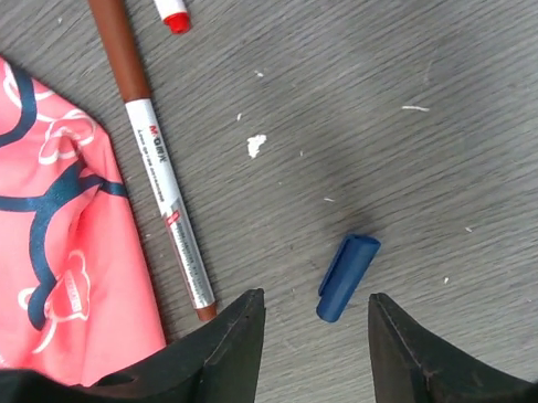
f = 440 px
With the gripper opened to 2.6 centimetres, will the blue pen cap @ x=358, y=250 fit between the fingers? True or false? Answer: true
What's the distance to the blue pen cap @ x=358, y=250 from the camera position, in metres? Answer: The depth is 0.174 metres.
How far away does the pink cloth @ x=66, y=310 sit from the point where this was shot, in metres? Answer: Maybe 0.198 metres.
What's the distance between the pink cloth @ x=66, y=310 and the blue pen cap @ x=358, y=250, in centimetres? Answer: The distance is about 13.7 centimetres.
